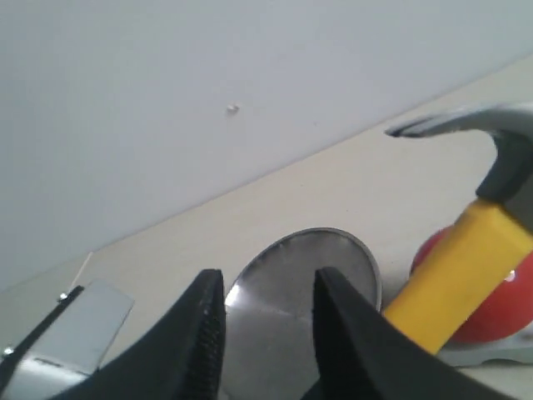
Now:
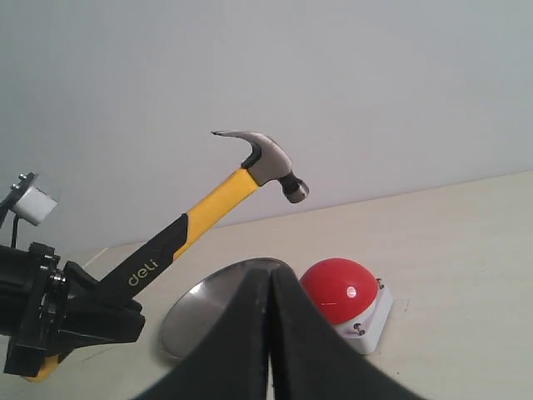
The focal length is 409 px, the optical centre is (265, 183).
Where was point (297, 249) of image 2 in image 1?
[344, 204]
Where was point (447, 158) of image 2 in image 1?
[514, 27]
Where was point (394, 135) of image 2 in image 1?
[437, 14]
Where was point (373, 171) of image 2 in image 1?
[411, 72]
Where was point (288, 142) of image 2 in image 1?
[287, 65]
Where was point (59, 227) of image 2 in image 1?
[24, 246]
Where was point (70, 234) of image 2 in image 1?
[41, 251]
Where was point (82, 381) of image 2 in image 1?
out of view
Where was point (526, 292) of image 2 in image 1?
out of view
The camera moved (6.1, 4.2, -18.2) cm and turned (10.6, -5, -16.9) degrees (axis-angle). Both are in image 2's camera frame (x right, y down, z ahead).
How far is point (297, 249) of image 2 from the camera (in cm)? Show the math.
Match in image 1: (344, 204)
Lens distortion: small
Without the rotation = (344, 204) rotated by (-10.6, 5, 16.9) degrees = (363, 311)
Parallax in x = 363 - 297 = 66 px
Pixels from centre = 363 - 265 = 98 px
Depth = (focal length * move right - pixels from centre * move ahead) / parallax = (409 * 6.1 - 98 * (-18.2)) / 66 = (2494.9 - (-1783.6)) / 66 = 4278.5 / 66 = 64.8 cm
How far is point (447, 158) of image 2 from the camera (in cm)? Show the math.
Match in image 1: (514, 27)
Lens distortion: small
Without the rotation = (514, 27) rotated by (-10.6, 5, 16.9) degrees = (580, 186)
Parallax in x = 580 - 447 = 133 px
Pixels from centre = 580 - 265 = 315 px
Depth = (focal length * move right - pixels from centre * move ahead) / parallax = (409 * 6.1 - 315 * (-18.2)) / 133 = (2494.9 - (-5733)) / 133 = 8227.9 / 133 = 61.9 cm
